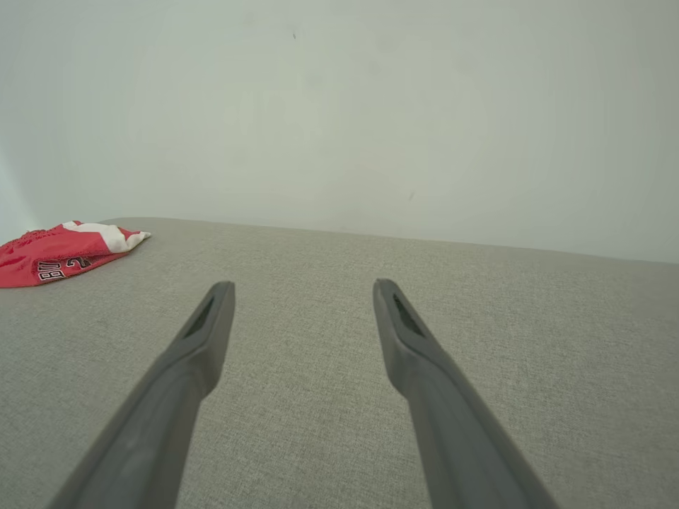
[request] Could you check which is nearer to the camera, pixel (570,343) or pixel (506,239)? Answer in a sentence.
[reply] Of pixel (570,343) and pixel (506,239), nearest the camera position is pixel (570,343).
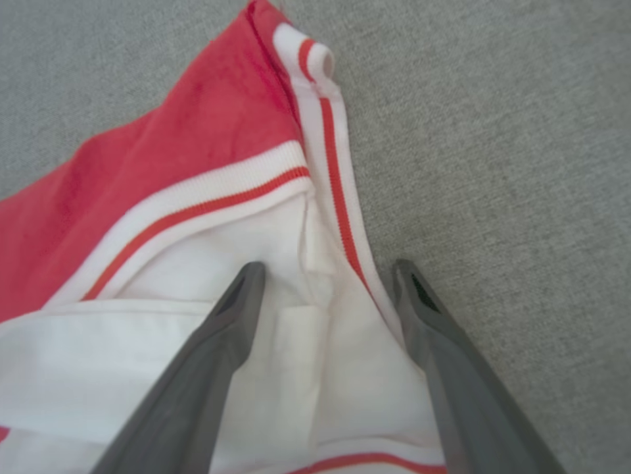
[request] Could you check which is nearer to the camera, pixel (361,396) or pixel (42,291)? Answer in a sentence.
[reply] Of pixel (361,396) and pixel (42,291), nearest the camera position is pixel (361,396).
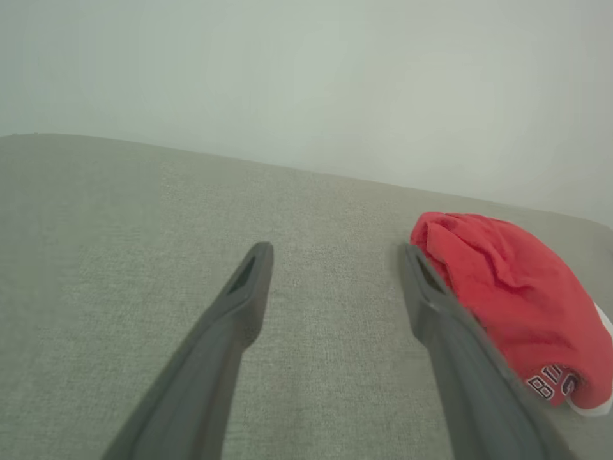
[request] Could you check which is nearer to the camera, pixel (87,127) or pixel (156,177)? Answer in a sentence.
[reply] Of pixel (87,127) and pixel (156,177), nearest the camera position is pixel (156,177).
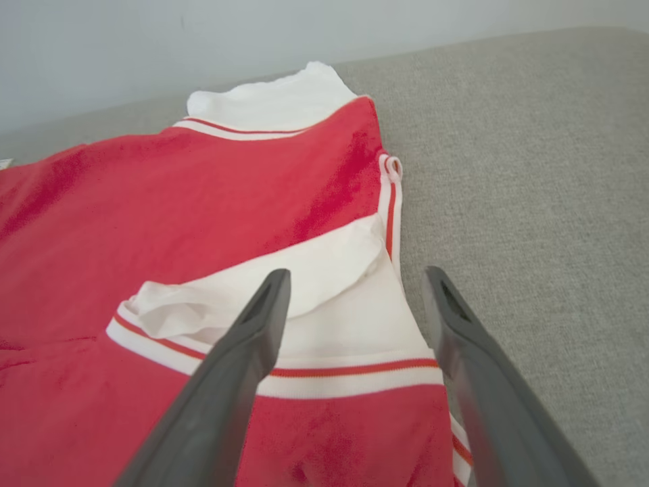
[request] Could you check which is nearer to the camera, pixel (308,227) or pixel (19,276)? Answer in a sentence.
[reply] Of pixel (308,227) and pixel (19,276), nearest the camera position is pixel (308,227).
